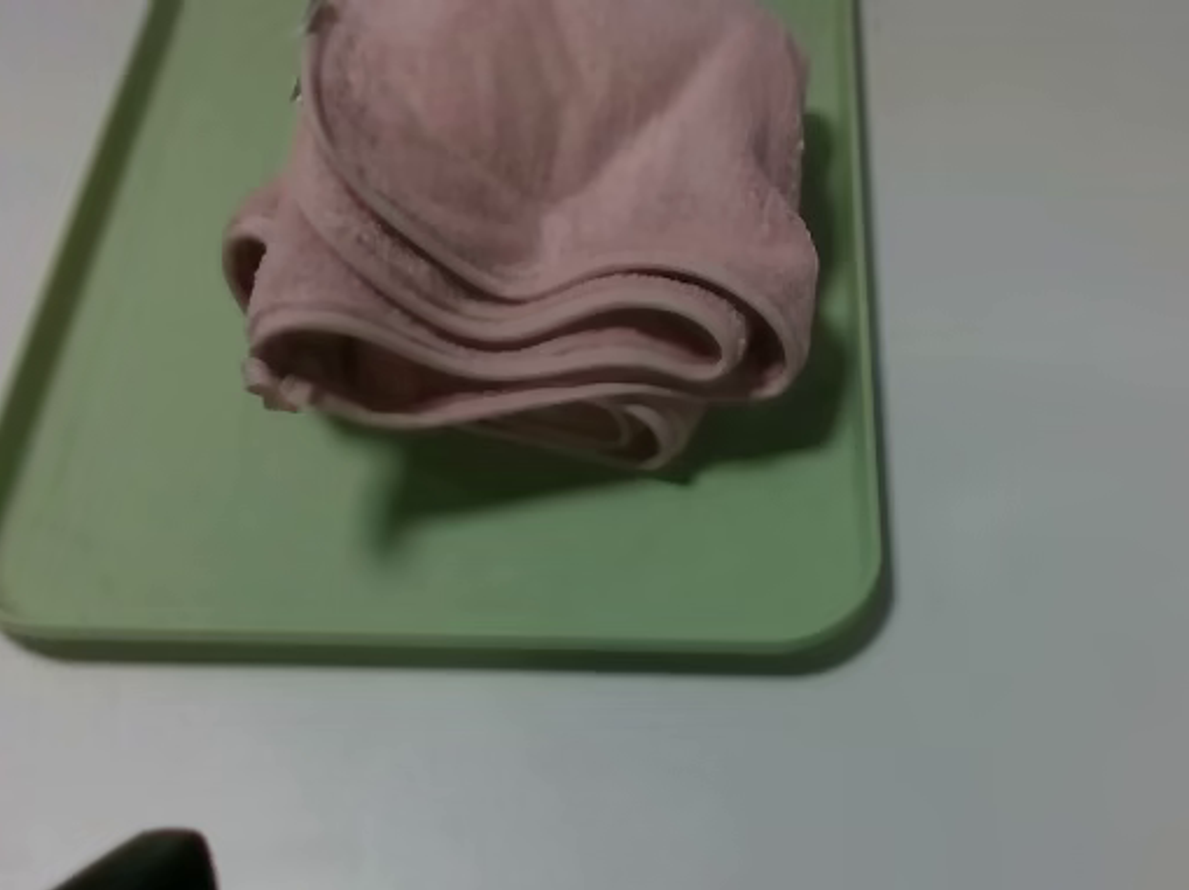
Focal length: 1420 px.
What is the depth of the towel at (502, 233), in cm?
38.8
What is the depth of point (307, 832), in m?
0.36
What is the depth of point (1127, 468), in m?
0.42
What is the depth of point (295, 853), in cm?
35.6
